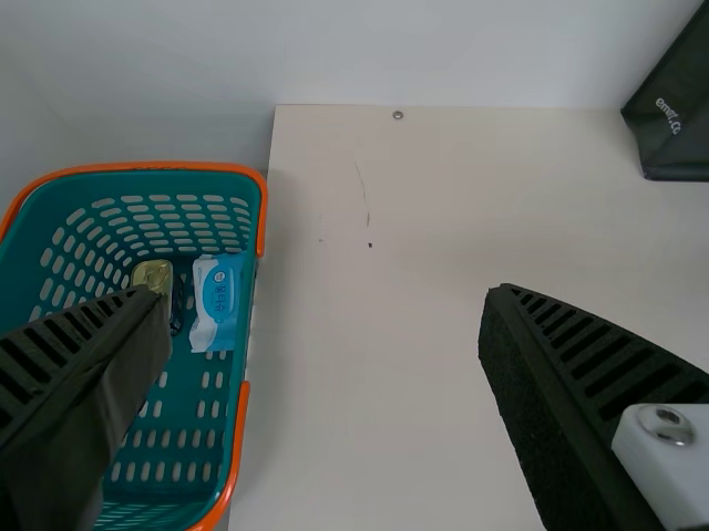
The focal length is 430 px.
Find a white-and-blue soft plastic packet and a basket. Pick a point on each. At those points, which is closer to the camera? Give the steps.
White-and-blue soft plastic packet: at (217, 273), depth ≈ 58.3 cm
Basket: at (78, 231), depth ≈ 52.5 cm
Comparison: 52.5 < 58.3
Closer: basket
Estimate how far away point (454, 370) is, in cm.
43.6
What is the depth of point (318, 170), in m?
0.55
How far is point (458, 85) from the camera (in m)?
0.57
